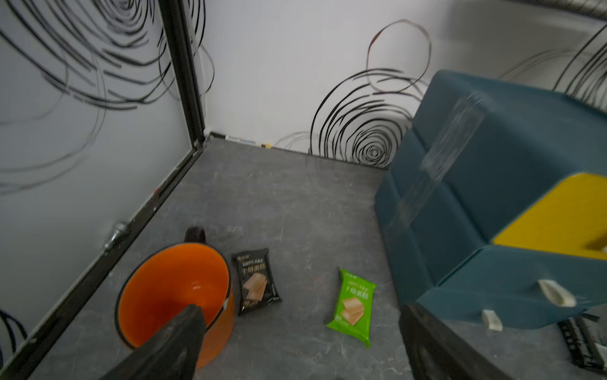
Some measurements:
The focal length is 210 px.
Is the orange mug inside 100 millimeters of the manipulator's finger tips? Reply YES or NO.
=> NO
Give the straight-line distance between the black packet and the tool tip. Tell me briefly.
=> From the fingertips, the distance to the black packet comes to 188 millimeters.
